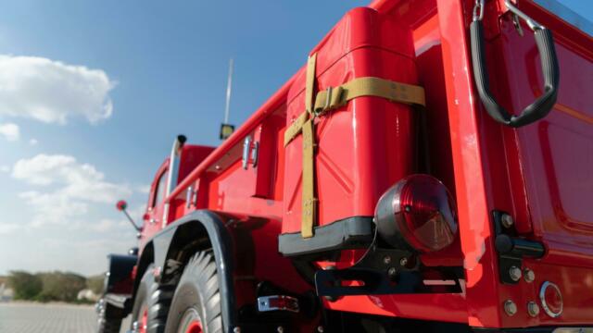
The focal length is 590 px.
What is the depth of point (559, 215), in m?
1.086
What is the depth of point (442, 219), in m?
0.966
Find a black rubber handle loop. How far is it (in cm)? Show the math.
Location: (547, 71)
Endpoints: (470, 37), (551, 108)
Apparent size = √((551 − 470)² + (108 − 37)²) = 108 px
Physical size ≈ 17.8 cm
Depth = focal length × physical size / apparent size = 590 × 17.8 / 108 = 97.2 cm
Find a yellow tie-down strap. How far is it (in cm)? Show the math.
Location: (333, 104)
Endpoints: (301, 235), (366, 78)
Apparent size = √((366 − 301)² + (235 − 78)²) = 170 px
Physical size ≈ 34.4 cm
Depth = focal length × physical size / apparent size = 590 × 34.4 / 170 = 119.4 cm
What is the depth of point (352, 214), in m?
1.081
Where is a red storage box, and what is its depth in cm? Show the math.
Location: (354, 131)
Endpoints: (322, 250), (380, 17)
Apparent size = √((380 − 322)² + (250 − 17)²) = 240 px
Physical size ≈ 46.6 cm
Depth = focal length × physical size / apparent size = 590 × 46.6 / 240 = 114.6 cm
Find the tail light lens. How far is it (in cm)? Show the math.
Location: (417, 215)
Endpoints: (376, 208), (456, 221)
Apparent size = √((456 − 376)² + (221 − 208)²) = 81 px
Physical size ≈ 13.2 cm
Depth = focal length × physical size / apparent size = 590 × 13.2 / 81 = 96.1 cm
